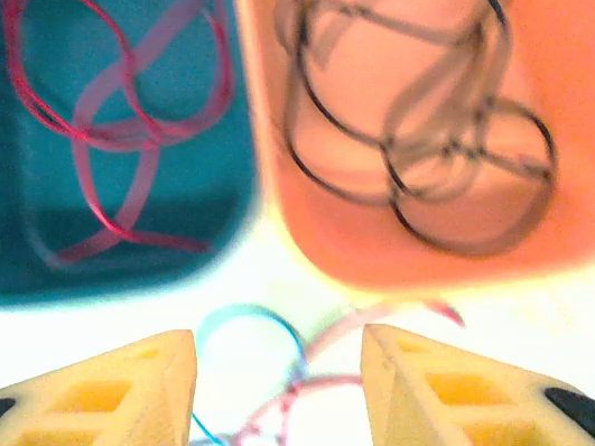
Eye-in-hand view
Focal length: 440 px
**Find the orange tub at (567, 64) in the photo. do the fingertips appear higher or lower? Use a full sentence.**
In the photo, the fingertips appear lower than the orange tub at (567, 64).

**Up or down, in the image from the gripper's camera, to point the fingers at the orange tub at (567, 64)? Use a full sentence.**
In the camera picture, the vertical way to aim at the orange tub is up.

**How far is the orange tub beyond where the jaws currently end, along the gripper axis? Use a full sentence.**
The approach depth from the fingertips to the orange tub is about 6.0 inches.

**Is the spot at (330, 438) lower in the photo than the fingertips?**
Yes.

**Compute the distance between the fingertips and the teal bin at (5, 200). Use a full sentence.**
The teal bin is located 9.0 inches from the end effector's fingertips.

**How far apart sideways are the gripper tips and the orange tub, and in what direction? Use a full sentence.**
The left-right offset of the orange tub with respect to the end effector is 5.8 inches right.

